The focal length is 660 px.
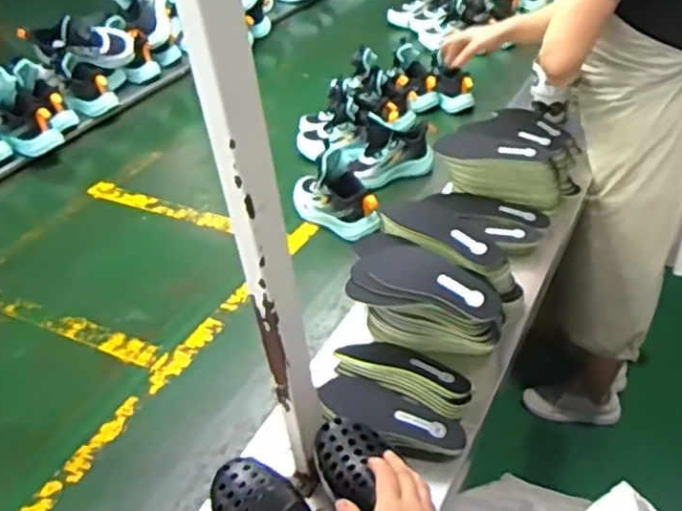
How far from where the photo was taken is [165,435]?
0.820m

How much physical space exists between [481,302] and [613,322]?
1.975ft

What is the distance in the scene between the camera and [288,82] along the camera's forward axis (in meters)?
1.957

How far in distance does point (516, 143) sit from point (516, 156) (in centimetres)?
2.8

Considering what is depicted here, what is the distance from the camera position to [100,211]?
120.7 centimetres

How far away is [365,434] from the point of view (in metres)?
0.638

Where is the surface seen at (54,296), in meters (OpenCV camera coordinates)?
(-0.424, 0.065, 1.047)

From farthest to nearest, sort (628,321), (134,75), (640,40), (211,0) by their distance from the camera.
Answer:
1. (134,75)
2. (628,321)
3. (640,40)
4. (211,0)

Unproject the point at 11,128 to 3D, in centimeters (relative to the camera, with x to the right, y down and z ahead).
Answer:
(-60.8, -23.4, 133.9)

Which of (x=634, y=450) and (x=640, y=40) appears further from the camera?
(x=634, y=450)

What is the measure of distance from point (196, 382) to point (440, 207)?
50.6 centimetres

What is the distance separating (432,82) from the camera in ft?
4.629

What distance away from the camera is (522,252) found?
1003mm

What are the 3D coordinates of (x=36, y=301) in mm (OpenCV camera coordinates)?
(-448, 72, 1047)

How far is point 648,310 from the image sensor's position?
1.221 m

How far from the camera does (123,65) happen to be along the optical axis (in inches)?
59.50

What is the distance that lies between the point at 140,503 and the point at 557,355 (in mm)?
1122

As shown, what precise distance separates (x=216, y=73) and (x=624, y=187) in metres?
0.922

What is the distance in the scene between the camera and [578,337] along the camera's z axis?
125.4cm

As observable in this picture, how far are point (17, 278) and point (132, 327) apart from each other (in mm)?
247

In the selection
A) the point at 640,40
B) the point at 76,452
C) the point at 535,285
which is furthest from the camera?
the point at 640,40

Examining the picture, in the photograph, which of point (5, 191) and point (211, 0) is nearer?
point (211, 0)

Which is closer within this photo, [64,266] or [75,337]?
[75,337]
